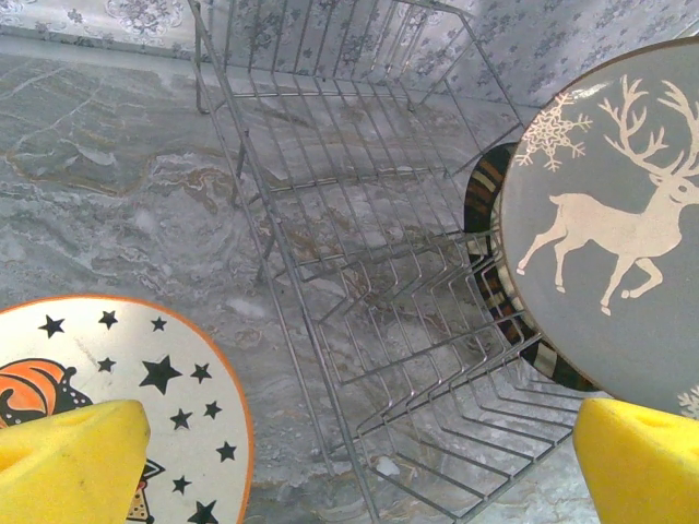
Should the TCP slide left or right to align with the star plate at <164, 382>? left
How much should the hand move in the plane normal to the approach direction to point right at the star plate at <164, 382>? left 0.138 m, down 0.135 m
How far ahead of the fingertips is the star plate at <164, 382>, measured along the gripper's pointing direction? 0.166 m
